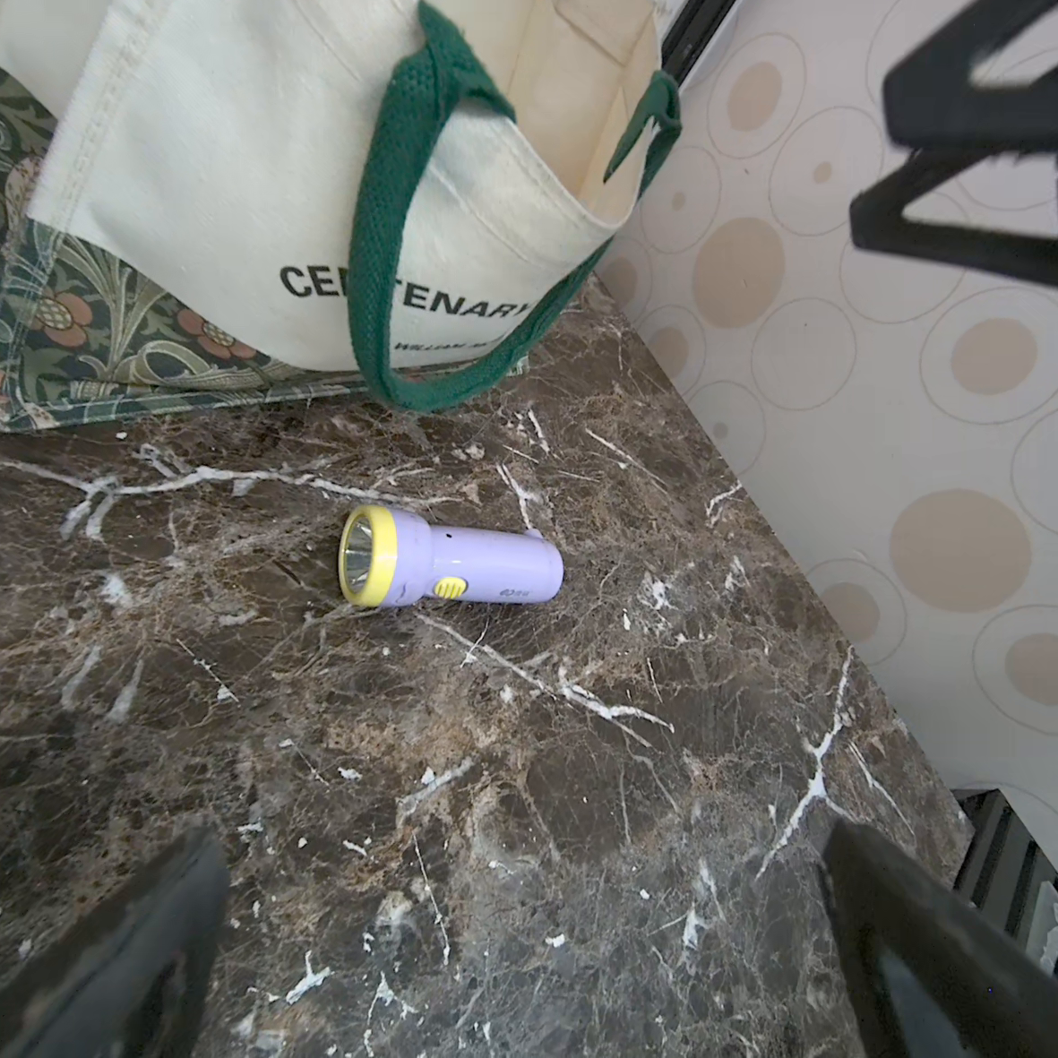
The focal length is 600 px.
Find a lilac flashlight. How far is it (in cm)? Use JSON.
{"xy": [408, 559], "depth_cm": 27.8}
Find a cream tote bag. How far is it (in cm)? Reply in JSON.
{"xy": [271, 190], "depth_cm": 20.5}
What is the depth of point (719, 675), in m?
0.419
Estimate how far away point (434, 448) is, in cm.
39.0
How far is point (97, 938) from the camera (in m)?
0.069
